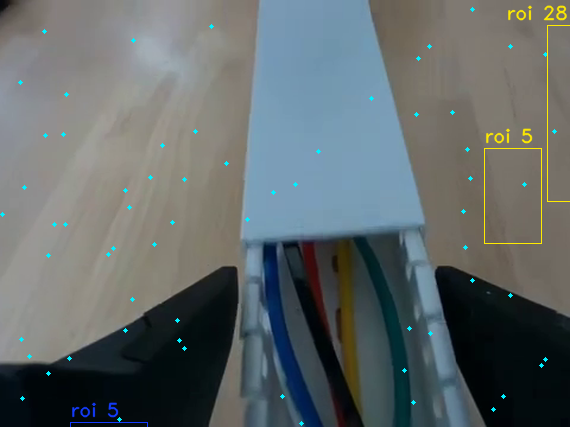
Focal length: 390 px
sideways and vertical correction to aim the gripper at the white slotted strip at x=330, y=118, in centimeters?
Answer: 0.2 cm left, 4.2 cm up
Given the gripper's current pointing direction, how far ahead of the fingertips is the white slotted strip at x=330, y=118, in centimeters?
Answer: 3.4 cm
